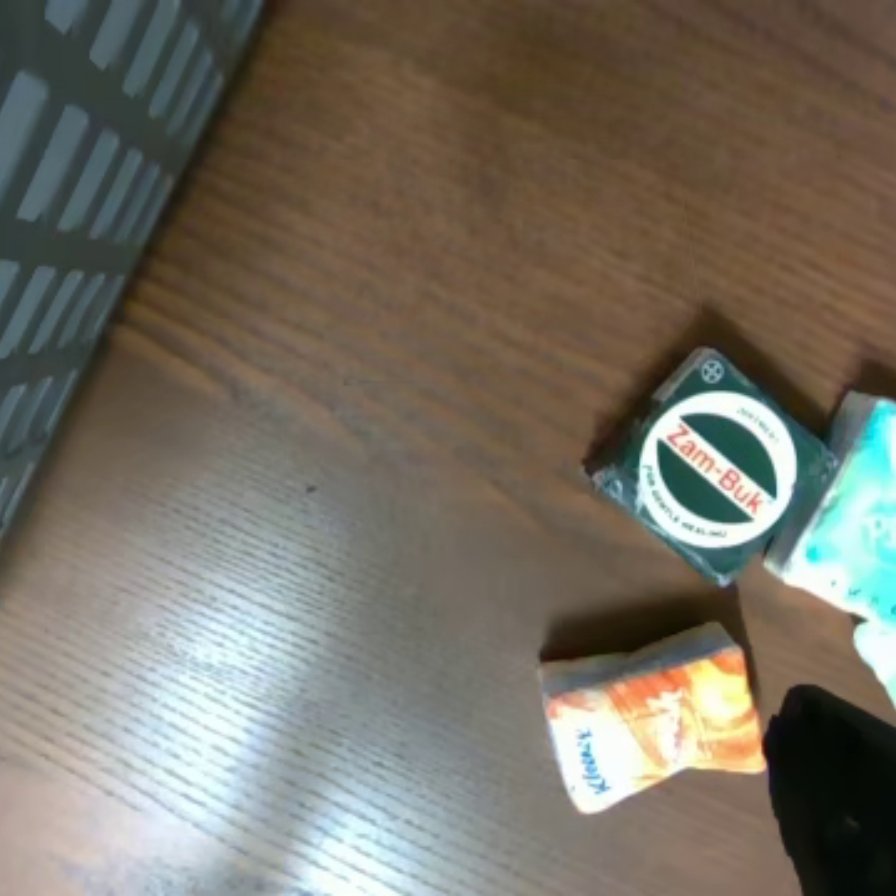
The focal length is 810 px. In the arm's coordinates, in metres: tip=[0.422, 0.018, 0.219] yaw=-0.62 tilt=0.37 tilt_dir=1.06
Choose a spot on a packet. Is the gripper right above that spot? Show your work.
Packet: pixel (648, 708)
Where the gripper would land: (389, 483)
Gap right in the picture ≈ 0.094 m
Gap up in the picture ≈ -0.074 m
Picture right, in the arm's axes = (cos(yaw), sin(yaw)) = (cos(-0.62), sin(-0.62)) = (0.814, -0.581)
Picture up, in the arm's axes = (-sin(yaw), cos(yaw)) = (0.581, 0.814)
Move = gap right × picture right + gap up × picture up = 0.094 × (0.814, -0.581) + (-0.074) × (0.581, 0.814) = (0.034, -0.115) m
New position = tip + move = (0.422, 0.018) + (0.034, -0.115) = (0.456, -0.097) m
Length of the move = √(0.034² + (-0.115)²) = 0.120 m
Lined up (within 0.02 m)? 0.120 ≥ 0.02, so no
